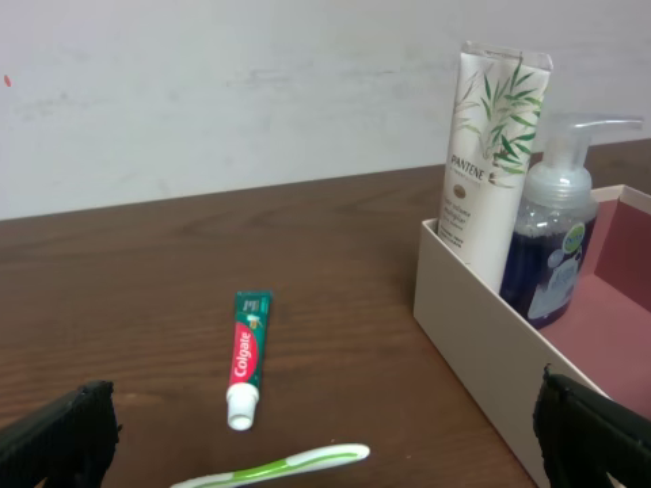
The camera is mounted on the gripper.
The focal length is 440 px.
Input: Along the viewing direction, how far away is the spot at pixel (194,84) (m)?
Output: 0.531 m.
Input: How much distance lies between the spot at pixel (214,205) and the spot at pixel (46,236), point to point (m)?
Output: 0.200 m.
Input: how far away is the spot at pixel (501,193) from the spot at pixel (609,220)
Give it in m.
Output: 0.173 m.
